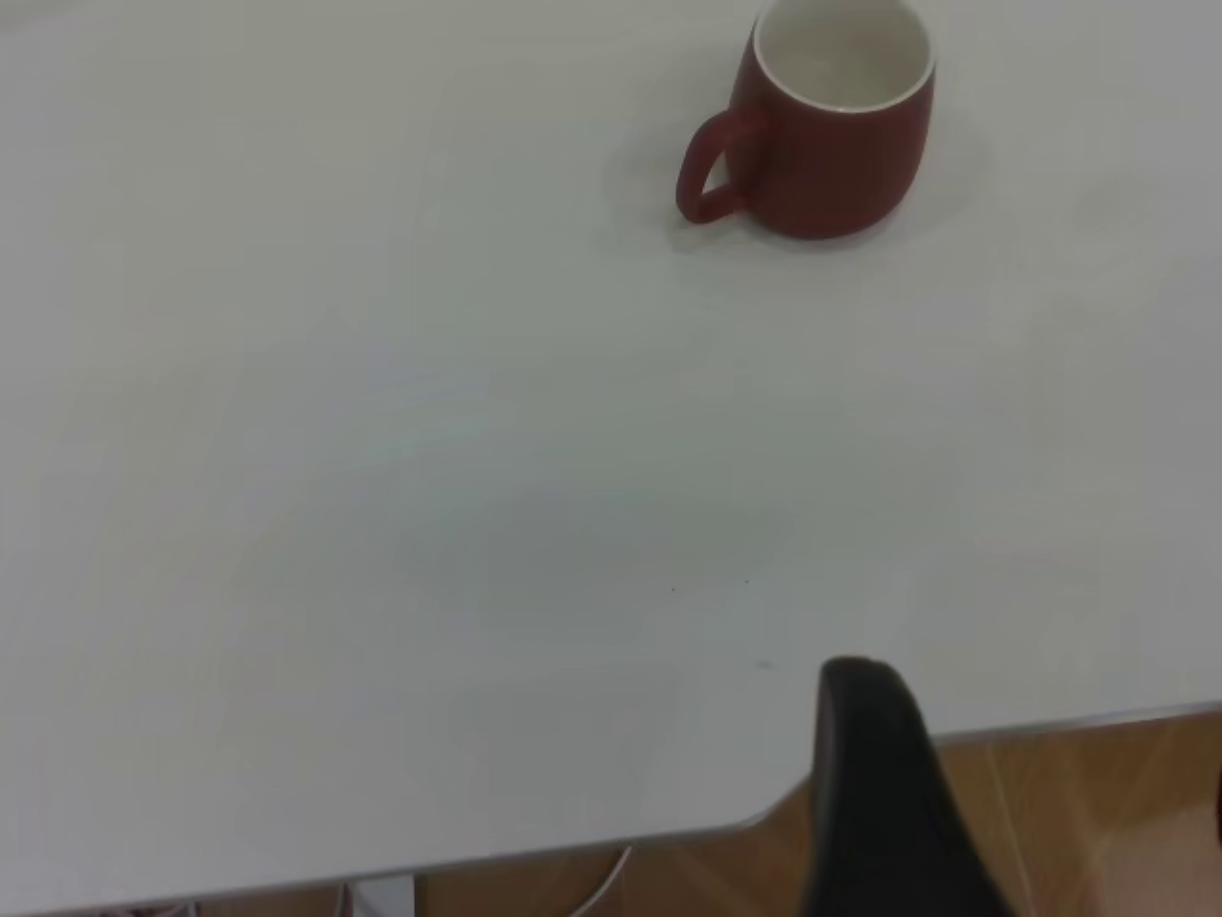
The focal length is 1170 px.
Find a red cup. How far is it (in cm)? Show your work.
Position in the image: (821, 132)
Edges: (729, 102), (926, 130)
Apparent size = sqrt((926 - 729)^2 + (130 - 102)^2) = 199 px
Real size ≈ 8.7 cm
Depth = focal length * real size / apparent size = 1170 * 8.7 / 199 = 51.2 cm
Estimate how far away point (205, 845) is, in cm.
44.4
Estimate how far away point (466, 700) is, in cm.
46.6
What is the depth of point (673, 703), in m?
0.466
